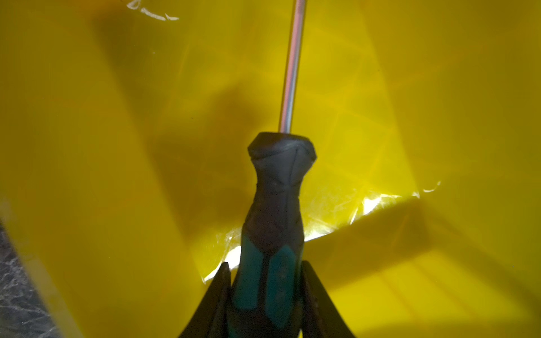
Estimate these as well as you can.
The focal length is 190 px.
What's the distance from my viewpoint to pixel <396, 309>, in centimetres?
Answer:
10.2 centimetres
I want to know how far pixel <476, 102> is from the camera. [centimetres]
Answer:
7.1 centimetres
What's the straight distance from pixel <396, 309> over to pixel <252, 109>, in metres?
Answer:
0.133 metres
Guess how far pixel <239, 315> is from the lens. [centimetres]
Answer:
6.3 centimetres
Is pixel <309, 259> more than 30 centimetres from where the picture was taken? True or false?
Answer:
False
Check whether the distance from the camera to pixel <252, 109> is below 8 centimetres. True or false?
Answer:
False
